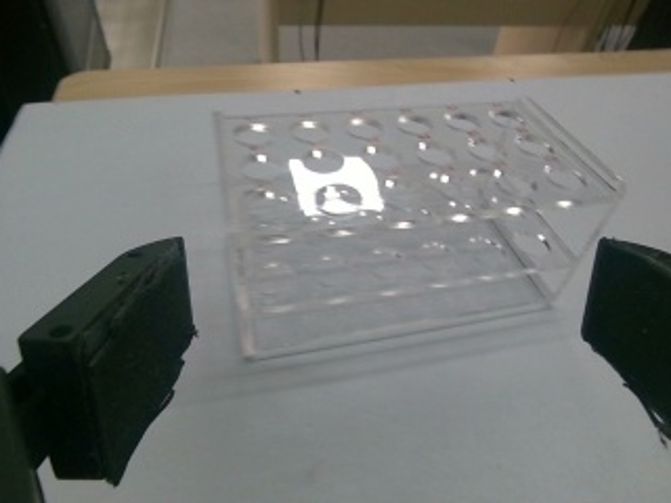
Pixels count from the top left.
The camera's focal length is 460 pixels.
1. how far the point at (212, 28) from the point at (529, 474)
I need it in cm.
~253.3 cm.
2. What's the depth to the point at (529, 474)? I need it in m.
~0.167 m.
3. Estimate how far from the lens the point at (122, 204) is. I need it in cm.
~26.0 cm.
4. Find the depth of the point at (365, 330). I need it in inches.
~8.2 in.
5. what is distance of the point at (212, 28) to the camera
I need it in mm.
~2285 mm.
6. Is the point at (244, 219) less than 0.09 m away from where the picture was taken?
Nope.
